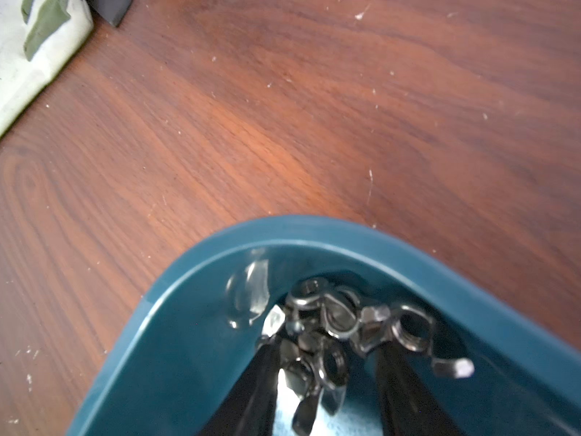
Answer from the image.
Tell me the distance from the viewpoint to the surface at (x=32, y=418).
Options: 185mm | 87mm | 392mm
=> 185mm
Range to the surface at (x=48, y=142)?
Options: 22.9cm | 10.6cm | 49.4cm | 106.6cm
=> 22.9cm
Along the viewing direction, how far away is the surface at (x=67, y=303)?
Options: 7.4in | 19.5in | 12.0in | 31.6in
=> 7.4in
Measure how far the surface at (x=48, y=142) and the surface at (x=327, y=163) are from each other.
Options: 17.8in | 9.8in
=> 9.8in
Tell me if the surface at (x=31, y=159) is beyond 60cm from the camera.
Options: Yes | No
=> No
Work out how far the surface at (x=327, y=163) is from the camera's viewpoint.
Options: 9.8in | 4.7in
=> 4.7in
